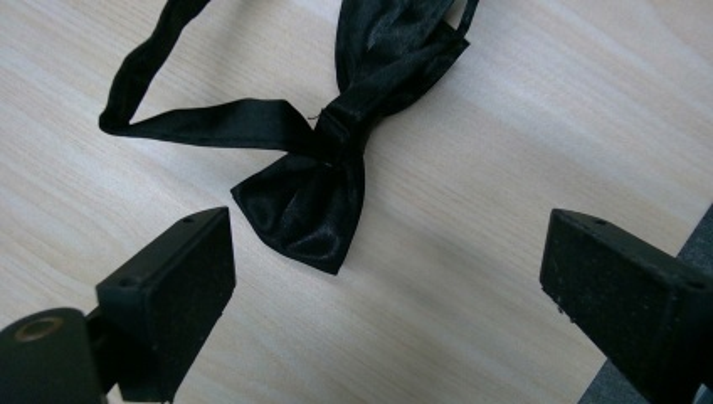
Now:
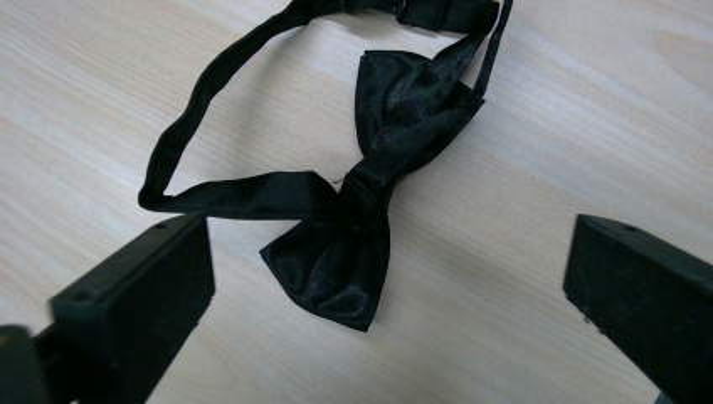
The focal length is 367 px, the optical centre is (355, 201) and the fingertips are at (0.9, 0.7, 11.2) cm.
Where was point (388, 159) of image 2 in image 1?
[364, 94]
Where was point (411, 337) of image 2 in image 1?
[381, 284]
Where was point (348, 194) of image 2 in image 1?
[323, 131]
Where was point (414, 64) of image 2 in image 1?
[398, 0]
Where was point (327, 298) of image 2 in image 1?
[297, 239]
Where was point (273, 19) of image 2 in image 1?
out of view
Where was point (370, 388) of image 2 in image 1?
[338, 331]
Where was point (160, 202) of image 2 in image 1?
[123, 128]
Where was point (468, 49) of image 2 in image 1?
out of view
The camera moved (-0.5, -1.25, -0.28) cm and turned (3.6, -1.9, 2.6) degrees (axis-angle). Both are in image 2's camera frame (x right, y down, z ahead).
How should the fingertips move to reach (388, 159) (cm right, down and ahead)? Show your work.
Same point in image 1: (364, 94)
Lens distortion: small
With the camera's turn undone = (364, 94) rotated by (-3.6, 1.9, -2.6) degrees = (372, 118)
Shift in y = 118 − 159 = -41 px
Pixels from centre = 118 − 201 = -83 px
Depth = (focal length × move down − pixels from centre × move ahead) / shift = (367 × (-1.25) − (-83) × (-0.28)) / (-41) = (-458.75 − 23.24) / (-41) = -481.99 / (-41) = 11.8 cm
Right of the camera = (x − centre x) × depth / focal length = (388 − 355) × 11.8 / 367 = 1.1 cm
Down from the camera = (y − centre y) × depth / focal length = (159 − 201) × 11.8 / 367 = -1.4 cm
Offset = (right, down, depth) − fingertips = (1.1, -1.4, 11.8) − (0.9, 0.7, 11.2) = (0.2, -2.1, 0.6) cm
Between the fingers? maybe
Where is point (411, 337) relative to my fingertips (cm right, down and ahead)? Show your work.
Same point in image 1: (381, 284)
Lens distortion: small
With the camera's turn undone = (381, 284) rotated by (-3.6, 1.9, -2.6) degrees = (398, 307)
Shift in y = 307 − 337 = -30 px
Pixels from centre = 307 − 201 = 106 px
Depth = (focal length × move down − pixels from centre × move ahead) / shift = (367 × (-1.25) − 106 × (-0.28)) / (-30) = (-458.75 − (-29.68)) / (-30) = -429.07 / (-30) = 14.3 cm
Right of the camera = (x − centre x) × depth / focal length = (411 − 355) × 14.3 / 367 = 2.2 cm
Down from the camera = (y − centre y) × depth / focal length = (337 − 201) × 14.3 / 367 = 5.3 cm
Offset = (right, down, depth) − fingertips = (2.2, 5.3, 14.3) − (0.9, 0.7, 11.2) = (1.3, 4.6, 3.1) cm
Between the fingers? no
